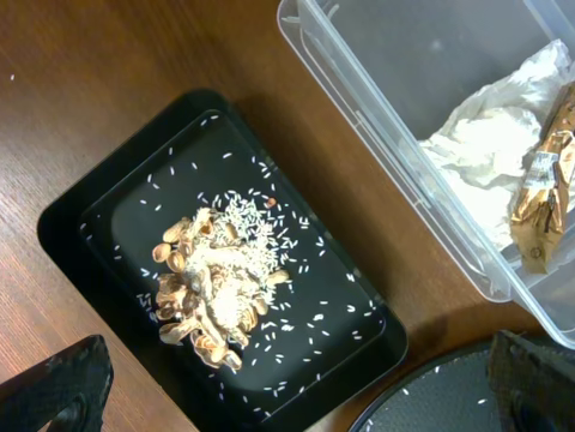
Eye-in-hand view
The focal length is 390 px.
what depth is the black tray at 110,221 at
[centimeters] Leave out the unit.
34.4
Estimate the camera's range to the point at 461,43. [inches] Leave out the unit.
12.5
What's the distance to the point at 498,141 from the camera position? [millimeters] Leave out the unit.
298
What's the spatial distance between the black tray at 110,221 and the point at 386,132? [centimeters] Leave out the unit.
24.8
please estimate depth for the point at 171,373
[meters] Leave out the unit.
0.345
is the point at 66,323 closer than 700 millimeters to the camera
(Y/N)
Y.
